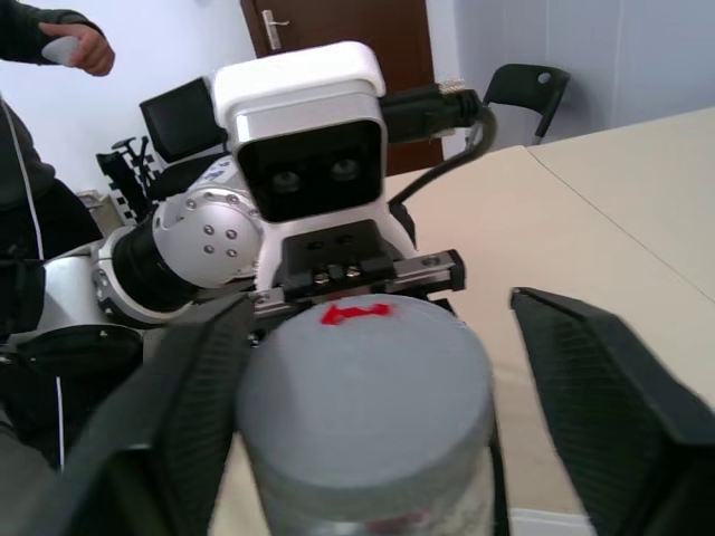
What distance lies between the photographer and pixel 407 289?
0.145 metres

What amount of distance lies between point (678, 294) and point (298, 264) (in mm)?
354

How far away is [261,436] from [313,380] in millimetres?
13

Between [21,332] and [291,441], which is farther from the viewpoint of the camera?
[21,332]

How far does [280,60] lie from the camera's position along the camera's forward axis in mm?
124

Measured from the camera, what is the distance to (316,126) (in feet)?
0.380

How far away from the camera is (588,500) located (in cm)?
7.2

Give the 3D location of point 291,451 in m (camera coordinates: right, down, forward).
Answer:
(-0.010, 0.030, 0.069)

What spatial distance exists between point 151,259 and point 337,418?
222 mm

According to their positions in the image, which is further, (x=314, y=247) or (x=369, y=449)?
(x=314, y=247)

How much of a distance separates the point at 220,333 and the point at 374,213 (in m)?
0.095

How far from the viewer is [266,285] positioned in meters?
0.162

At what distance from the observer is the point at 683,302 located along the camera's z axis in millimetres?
349

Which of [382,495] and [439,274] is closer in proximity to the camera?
[382,495]

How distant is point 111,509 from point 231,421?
29mm

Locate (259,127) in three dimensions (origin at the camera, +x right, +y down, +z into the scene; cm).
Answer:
(-2.5, -3.6, 11.6)

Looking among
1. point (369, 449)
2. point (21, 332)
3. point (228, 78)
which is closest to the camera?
point (369, 449)

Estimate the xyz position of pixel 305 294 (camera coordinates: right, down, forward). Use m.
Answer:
(-0.016, 0.010, 0.140)

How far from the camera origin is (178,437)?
6.1 cm

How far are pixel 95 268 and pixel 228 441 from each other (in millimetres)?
235

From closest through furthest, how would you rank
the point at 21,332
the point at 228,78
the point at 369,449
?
the point at 369,449
the point at 228,78
the point at 21,332

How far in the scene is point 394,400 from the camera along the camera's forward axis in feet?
0.241

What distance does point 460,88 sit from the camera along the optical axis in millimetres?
148
